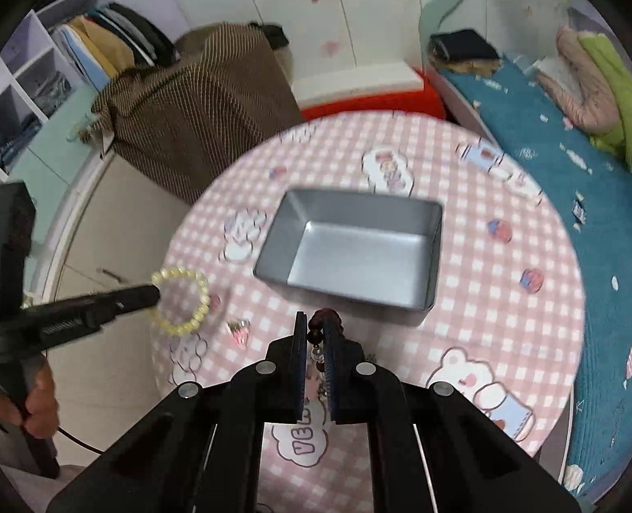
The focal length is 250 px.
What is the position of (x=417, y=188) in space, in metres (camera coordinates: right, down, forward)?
(0.120, -0.081, 0.272)

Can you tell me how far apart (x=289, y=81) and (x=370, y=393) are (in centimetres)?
144.6

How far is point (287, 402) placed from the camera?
0.220ft

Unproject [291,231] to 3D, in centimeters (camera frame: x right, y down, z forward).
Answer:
(-2.5, -2.6, 25.4)

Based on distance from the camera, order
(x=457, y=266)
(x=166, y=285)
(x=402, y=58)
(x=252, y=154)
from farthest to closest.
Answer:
(x=402, y=58) → (x=252, y=154) → (x=166, y=285) → (x=457, y=266)

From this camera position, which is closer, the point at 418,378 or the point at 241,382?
the point at 241,382

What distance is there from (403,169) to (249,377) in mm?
293

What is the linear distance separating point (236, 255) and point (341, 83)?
1.087 metres

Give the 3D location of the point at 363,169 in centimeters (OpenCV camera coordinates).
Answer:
(6.1, -11.1, 30.4)

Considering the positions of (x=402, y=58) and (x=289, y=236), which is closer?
(x=289, y=236)

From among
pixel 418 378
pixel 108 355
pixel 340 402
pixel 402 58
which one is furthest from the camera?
pixel 402 58

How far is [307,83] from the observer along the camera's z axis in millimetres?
1054

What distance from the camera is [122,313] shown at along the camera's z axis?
0.438ft

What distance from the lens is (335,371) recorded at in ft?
0.261

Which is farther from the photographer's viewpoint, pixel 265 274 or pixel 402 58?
pixel 402 58

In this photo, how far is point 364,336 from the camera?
0.723ft

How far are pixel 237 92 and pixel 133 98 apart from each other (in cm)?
32.9

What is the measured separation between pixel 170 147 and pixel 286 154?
0.569 meters

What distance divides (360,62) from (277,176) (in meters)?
1.184

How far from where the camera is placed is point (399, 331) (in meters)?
0.213

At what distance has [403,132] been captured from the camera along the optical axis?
315 millimetres

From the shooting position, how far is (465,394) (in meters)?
0.169

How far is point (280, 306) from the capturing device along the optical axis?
25.7cm
